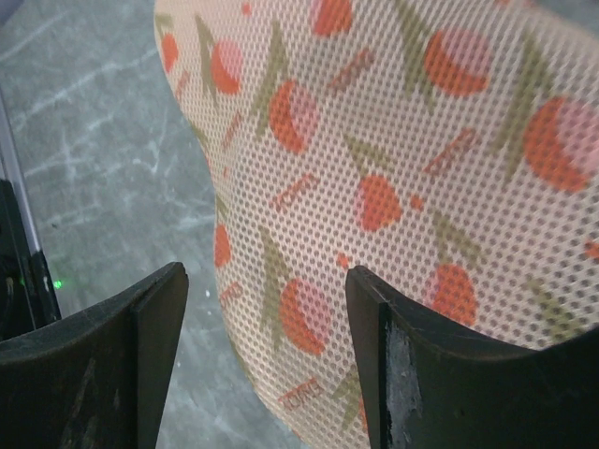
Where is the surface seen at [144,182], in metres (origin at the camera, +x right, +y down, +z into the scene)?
(-0.104, -0.028, 0.267)

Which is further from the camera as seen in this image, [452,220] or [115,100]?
[115,100]

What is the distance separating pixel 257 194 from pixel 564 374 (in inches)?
5.77

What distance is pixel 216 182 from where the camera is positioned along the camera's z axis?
0.662ft

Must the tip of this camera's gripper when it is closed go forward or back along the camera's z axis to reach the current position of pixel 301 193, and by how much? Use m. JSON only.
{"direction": "forward", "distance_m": 0.022}

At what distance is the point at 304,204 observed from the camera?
17.0 centimetres

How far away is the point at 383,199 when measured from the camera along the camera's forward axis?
0.159m

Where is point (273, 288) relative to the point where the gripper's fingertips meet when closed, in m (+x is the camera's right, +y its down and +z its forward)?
(0.002, 0.009, 0.020)

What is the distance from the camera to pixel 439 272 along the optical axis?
5.62 inches

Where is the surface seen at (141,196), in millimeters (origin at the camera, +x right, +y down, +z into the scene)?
(-105, -18, 266)

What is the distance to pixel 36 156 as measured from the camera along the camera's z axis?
32.2 centimetres

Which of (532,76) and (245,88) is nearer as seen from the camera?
(532,76)

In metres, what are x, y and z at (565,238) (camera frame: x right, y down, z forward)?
(0.080, 0.004, 0.124)

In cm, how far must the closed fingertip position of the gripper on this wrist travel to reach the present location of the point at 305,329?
3.0

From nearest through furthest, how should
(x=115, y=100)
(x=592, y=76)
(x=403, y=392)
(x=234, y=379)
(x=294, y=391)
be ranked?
(x=403, y=392), (x=592, y=76), (x=294, y=391), (x=234, y=379), (x=115, y=100)

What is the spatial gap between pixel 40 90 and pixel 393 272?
343mm

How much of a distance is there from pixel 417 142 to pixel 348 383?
0.305 ft

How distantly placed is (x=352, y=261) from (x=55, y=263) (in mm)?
241

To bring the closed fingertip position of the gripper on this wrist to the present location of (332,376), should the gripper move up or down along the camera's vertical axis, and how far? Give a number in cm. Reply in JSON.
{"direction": "down", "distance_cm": 3.9}

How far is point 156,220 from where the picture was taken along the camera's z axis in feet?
0.842

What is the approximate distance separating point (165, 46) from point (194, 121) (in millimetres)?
47

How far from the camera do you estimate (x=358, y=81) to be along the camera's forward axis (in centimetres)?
16.3

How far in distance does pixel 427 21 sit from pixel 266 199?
9.3cm

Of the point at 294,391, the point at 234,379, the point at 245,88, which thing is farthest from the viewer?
the point at 234,379

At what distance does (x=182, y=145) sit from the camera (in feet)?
0.848

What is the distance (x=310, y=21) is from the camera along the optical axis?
0.167m

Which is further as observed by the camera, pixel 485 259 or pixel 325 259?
pixel 325 259
